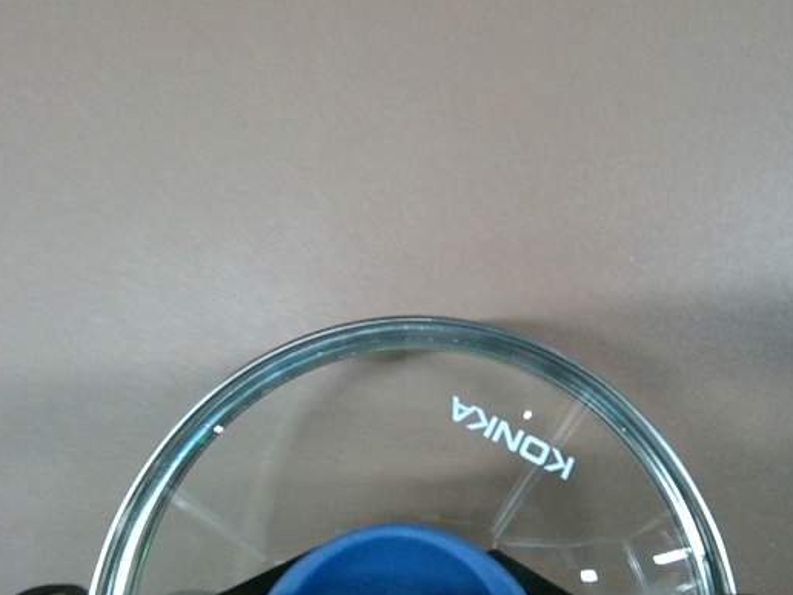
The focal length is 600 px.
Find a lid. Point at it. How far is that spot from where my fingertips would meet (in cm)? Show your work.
Where the fingertips would meet: at (413, 571), depth ≈ 16.4 cm
Lid: at (454, 425), depth ≈ 22.0 cm
Ahead = object depth - fingertip depth = 22.0 - 16.4 = 5.6 cm
Right of the fingertips ≈ 1.2 cm
Down from the fingertips ≈ -3.3 cm
Straight-line distance = sqrt(ahead^2 + right^2 + down^2) = sqrt(5.6^2 + 1.2^2 + (-3.3)^2) = 6.6 cm
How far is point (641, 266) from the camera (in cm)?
21.8
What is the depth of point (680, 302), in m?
0.218
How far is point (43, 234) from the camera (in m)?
0.233
